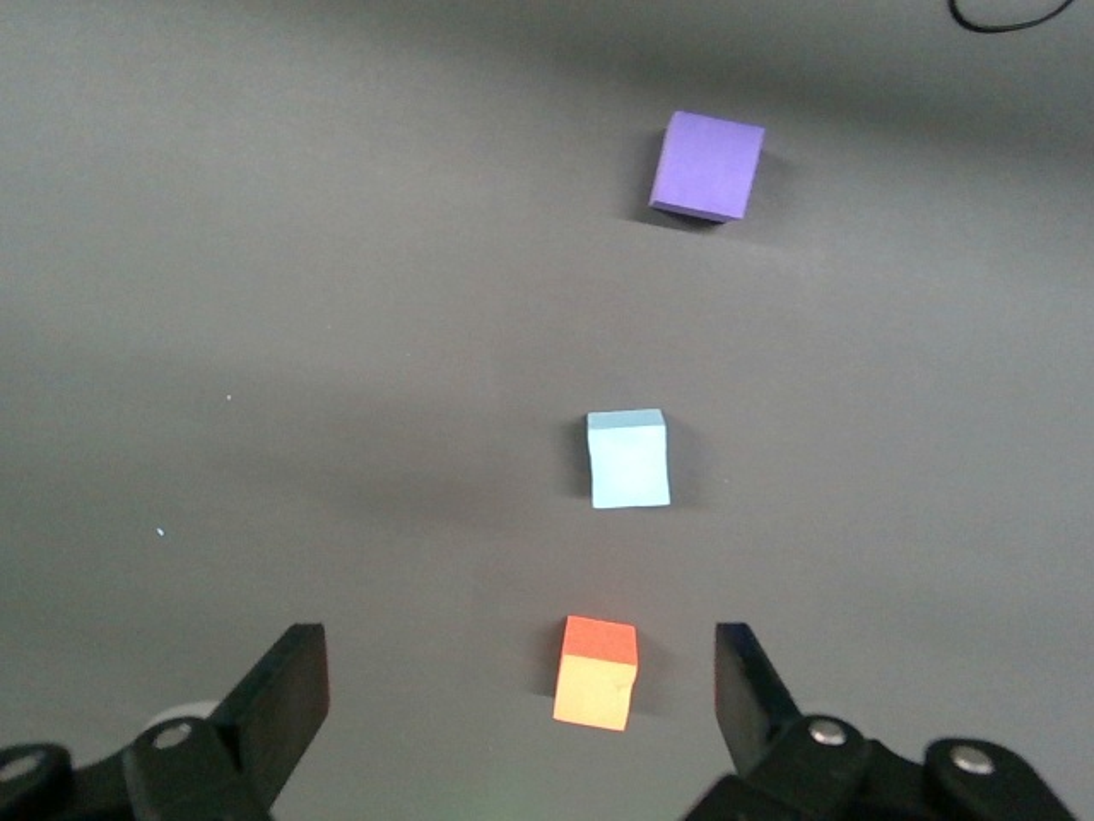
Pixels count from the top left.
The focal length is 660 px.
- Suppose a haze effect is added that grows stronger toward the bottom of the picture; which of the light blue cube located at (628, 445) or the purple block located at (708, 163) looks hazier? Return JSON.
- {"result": "the light blue cube"}
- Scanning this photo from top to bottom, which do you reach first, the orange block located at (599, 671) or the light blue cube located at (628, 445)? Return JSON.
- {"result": "the light blue cube"}
